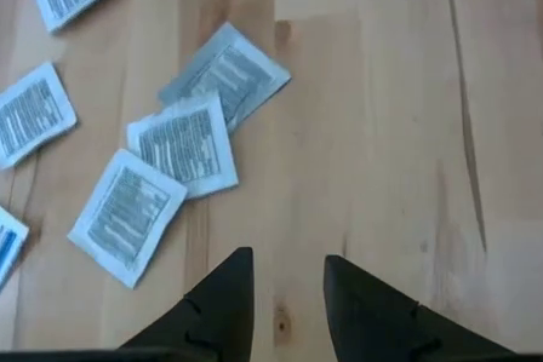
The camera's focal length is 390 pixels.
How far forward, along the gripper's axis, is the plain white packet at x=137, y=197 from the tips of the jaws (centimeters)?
9.2
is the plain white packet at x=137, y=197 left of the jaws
Yes
